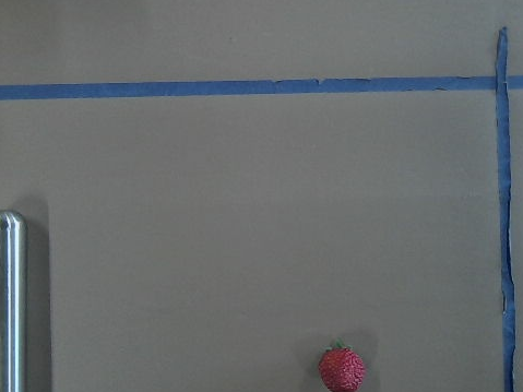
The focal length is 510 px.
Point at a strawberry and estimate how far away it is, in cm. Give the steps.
Pixel: (341, 367)
Edges: (324, 353), (357, 386)
Apparent size = sqrt((357 - 324)^2 + (386 - 353)^2) = 47 px
Real size ≈ 3.0 cm
Depth = focal length * real size / apparent size = 510 * 3.0 / 47 = 32.6 cm
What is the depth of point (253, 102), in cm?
35.3
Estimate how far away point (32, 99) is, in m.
0.34
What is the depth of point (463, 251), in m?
0.37
